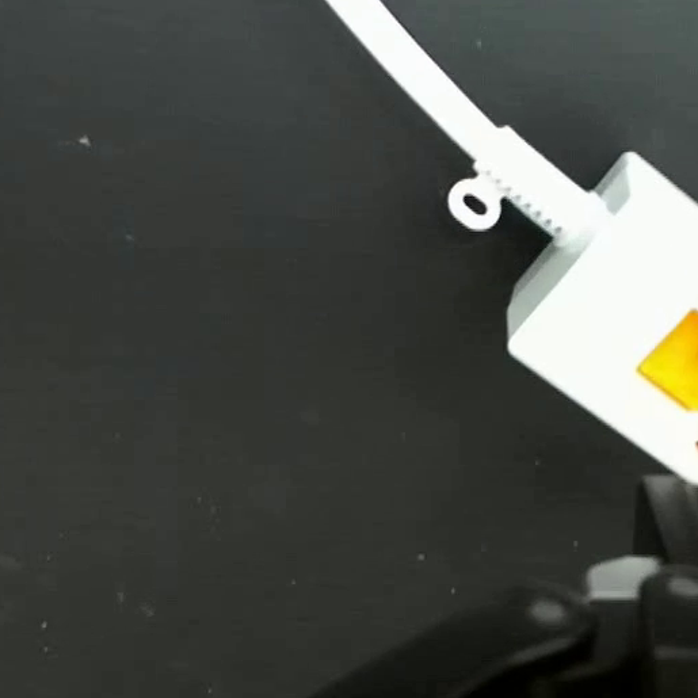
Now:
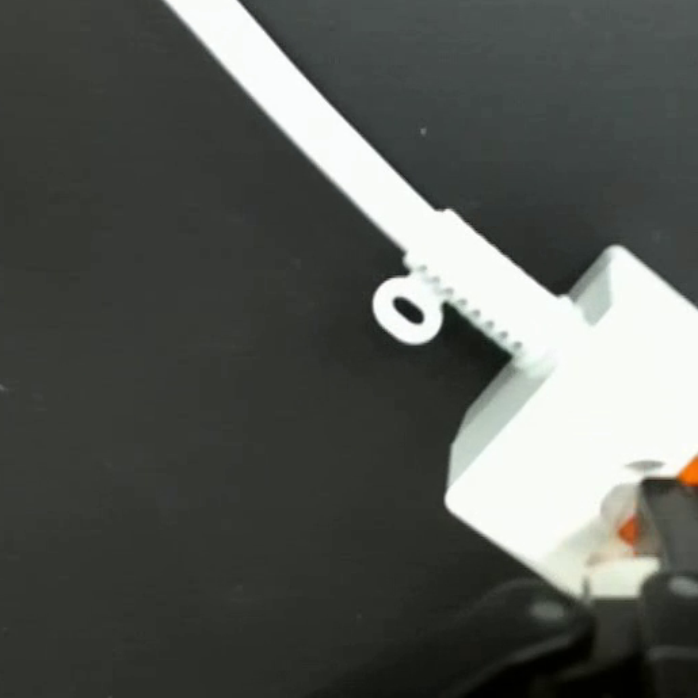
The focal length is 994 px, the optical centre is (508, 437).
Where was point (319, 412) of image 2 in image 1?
[395, 283]
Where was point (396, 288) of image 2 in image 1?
[466, 187]
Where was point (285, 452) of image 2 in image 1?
[367, 315]
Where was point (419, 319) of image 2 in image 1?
[483, 211]
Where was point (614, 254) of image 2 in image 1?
[629, 158]
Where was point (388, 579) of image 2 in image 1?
[445, 416]
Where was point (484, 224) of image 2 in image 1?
[528, 135]
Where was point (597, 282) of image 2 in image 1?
[616, 181]
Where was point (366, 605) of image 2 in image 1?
[427, 437]
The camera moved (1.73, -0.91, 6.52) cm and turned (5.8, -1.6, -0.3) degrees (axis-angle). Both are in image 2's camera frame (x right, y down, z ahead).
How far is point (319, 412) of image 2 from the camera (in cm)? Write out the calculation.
Match in image 1: (395, 283)
Lens distortion: small
With the camera's turn undone = (395, 283) rotated by (-5.8, 1.6, 0.3) degrees = (425, 385)
Disparity in x = 425 - 319 = 106 px
Pixels from centre = 425 - 508 = -83 px
Depth = (focal length * move right - pixels from centre * move ahead) / disparity = (994 * 1.73 - (-83) * 6.52) / 106 = (1719.62 - (-541.16)) / 106 = 2260.78 / 106 = 21.3 cm
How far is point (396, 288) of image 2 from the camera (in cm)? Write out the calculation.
Match in image 1: (466, 187)
Lens distortion: small
With the camera's turn undone = (466, 187) rotated by (-5.8, 1.6, 0.3) degrees = (495, 292)
Disparity in x = 495 - 396 = 99 px
Pixels from centre = 495 - 508 = -13 px
Depth = (focal length * move right - pixels from centre * move ahead) / disparity = (994 * 1.73 - (-13) * 6.52) / 99 = (1719.62 - (-84.76)) / 99 = 1804.38 / 99 = 18.2 cm
